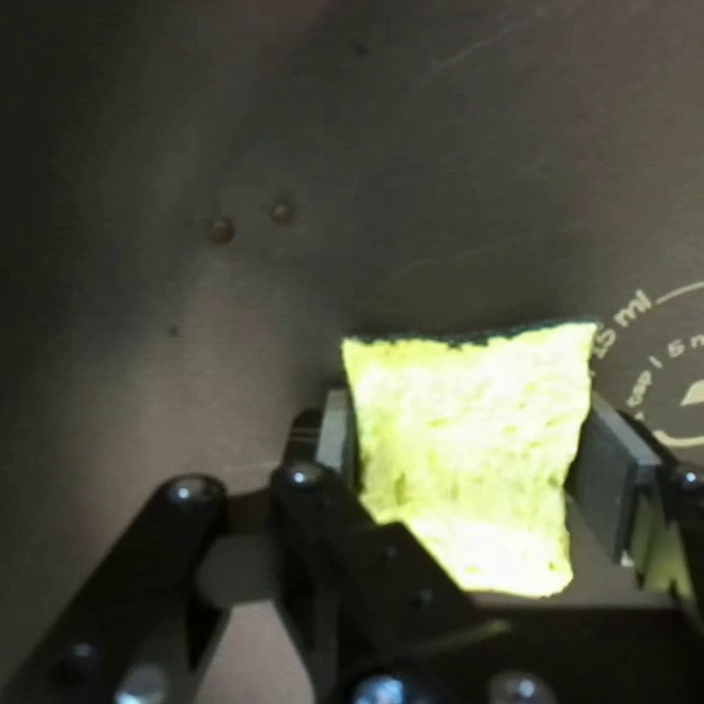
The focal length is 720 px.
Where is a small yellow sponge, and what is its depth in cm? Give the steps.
Pixel: (472, 407)
Edge pixels: (469, 343), (488, 590)
Span in the image = sqrt((488 - 469)**2 + (590 - 343)**2) = 248 px
Physical span ~ 5.3 cm
Distance from the camera = focal length * physical span / span in the image = 720 * 5.3 / 248 = 15.4 cm
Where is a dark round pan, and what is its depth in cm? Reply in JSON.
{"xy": [177, 189], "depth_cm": 14.2}
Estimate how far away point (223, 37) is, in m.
0.129
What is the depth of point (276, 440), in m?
0.172
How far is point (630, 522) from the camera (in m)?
0.132
